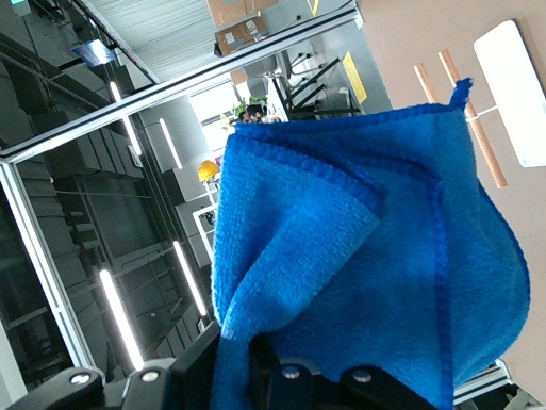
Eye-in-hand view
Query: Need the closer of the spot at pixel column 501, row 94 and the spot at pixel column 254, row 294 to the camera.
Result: It looks like the spot at pixel column 254, row 294 is nearer.
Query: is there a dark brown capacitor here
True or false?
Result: false
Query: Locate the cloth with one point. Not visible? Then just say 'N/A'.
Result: column 366, row 253
